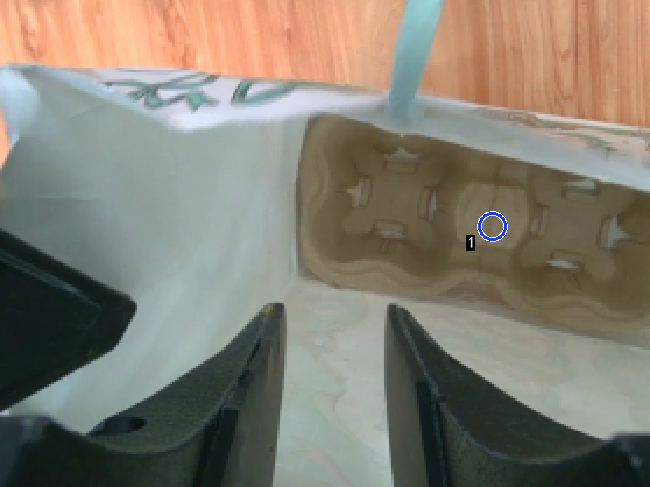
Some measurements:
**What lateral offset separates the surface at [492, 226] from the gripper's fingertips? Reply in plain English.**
The side-to-side move that centers the gripper on the surface at [492, 226] is 8.5 cm to the right.

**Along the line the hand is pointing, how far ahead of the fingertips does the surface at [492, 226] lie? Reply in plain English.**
For the fingertips to be even with the surface at [492, 226], the arm must advance 12.8 cm.

